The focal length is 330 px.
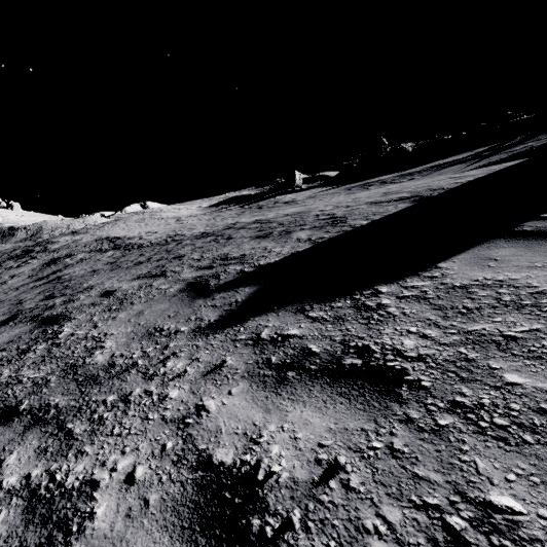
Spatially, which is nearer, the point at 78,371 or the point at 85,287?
the point at 78,371

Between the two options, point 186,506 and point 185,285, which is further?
point 185,285

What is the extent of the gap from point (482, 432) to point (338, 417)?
2.06 ft

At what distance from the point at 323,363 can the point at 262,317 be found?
3.74 feet

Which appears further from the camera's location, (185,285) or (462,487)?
(185,285)

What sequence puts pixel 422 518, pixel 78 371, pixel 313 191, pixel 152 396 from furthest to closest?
1. pixel 313 191
2. pixel 78 371
3. pixel 152 396
4. pixel 422 518

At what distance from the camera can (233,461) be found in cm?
163

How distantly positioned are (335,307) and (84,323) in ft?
12.0

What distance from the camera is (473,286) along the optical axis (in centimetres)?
284

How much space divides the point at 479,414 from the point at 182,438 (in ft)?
4.96

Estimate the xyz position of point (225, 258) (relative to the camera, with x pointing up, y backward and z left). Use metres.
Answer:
(0.33, -6.98, 1.03)

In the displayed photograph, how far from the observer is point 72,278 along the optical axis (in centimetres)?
1078

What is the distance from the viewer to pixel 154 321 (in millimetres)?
3979

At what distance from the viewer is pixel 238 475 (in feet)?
5.06

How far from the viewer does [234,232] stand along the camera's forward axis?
39.1 feet

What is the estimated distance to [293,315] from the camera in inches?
124

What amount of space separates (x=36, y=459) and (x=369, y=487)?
1.94 metres

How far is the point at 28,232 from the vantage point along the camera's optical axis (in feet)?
157

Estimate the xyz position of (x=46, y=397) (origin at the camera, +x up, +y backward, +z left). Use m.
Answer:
(-1.03, -2.72, 1.90)

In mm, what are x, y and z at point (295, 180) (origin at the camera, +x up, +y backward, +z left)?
(12493, -43684, -2876)

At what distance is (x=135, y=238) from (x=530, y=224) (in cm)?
2189

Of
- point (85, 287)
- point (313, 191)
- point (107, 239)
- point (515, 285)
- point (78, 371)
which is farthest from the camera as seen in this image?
point (313, 191)

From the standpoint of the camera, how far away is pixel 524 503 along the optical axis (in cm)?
117
